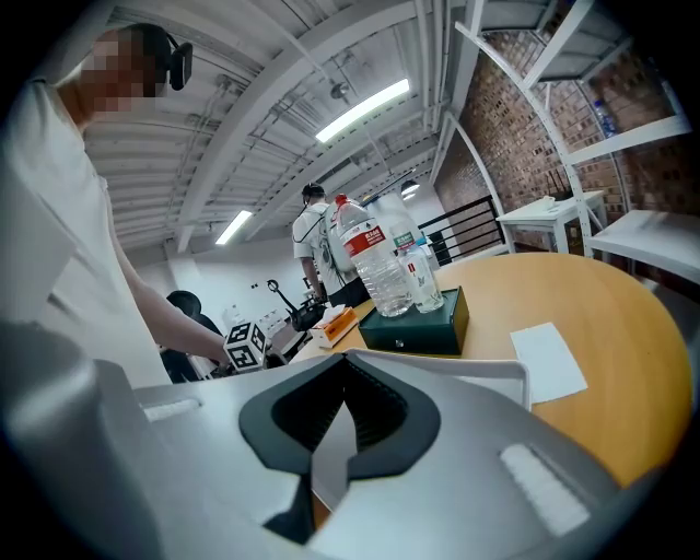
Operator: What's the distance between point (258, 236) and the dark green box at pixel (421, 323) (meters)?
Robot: Approximately 4.77 metres
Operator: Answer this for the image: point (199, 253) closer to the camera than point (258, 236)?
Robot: Yes
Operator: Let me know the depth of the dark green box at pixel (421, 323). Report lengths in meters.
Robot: Approximately 0.30 metres
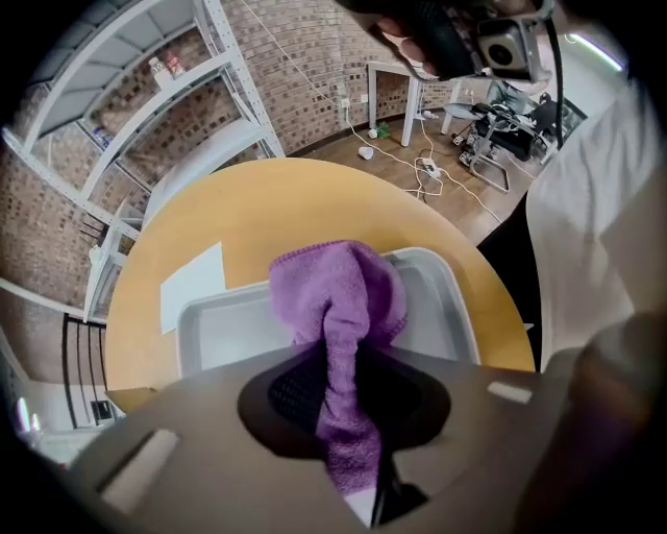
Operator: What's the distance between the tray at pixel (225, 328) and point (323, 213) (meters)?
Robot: Approximately 0.16 metres
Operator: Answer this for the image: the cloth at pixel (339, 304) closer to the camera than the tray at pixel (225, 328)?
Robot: Yes
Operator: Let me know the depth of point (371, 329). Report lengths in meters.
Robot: Approximately 0.10 metres
